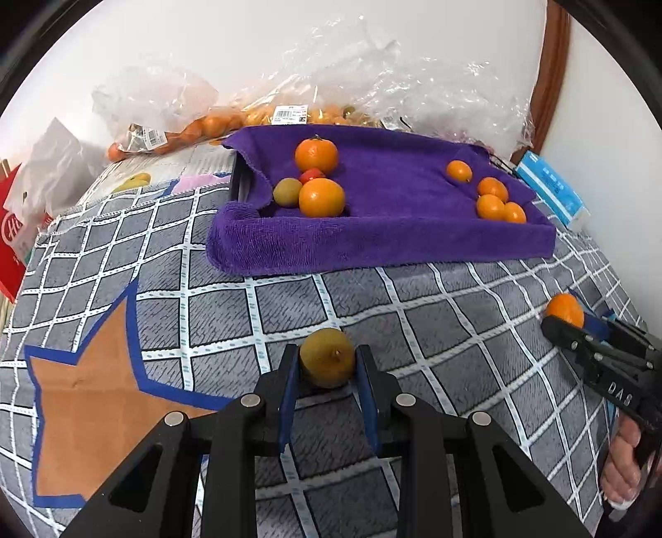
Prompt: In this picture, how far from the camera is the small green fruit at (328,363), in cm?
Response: About 10.6 cm from the camera.

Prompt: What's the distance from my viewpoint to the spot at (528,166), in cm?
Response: 32.1 cm from the camera.

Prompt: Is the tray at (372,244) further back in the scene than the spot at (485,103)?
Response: no

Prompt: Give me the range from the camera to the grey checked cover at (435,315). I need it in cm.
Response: The depth is 14.9 cm.

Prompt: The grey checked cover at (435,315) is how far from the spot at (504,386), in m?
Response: Around 0.065 m, point to point.

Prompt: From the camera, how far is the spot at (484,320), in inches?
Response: Around 5.9 in.

